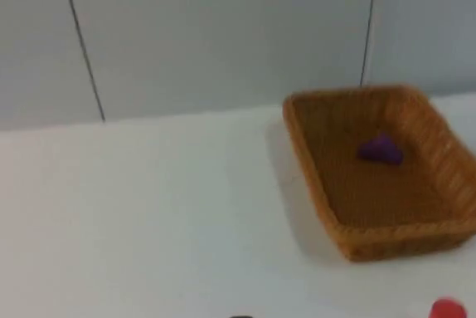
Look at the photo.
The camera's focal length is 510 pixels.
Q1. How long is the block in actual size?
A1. Around 0.054 m

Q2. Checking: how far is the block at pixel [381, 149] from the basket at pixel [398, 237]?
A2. Around 0.204 m

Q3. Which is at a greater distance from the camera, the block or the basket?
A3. The block

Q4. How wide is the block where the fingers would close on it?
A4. Around 0.038 m

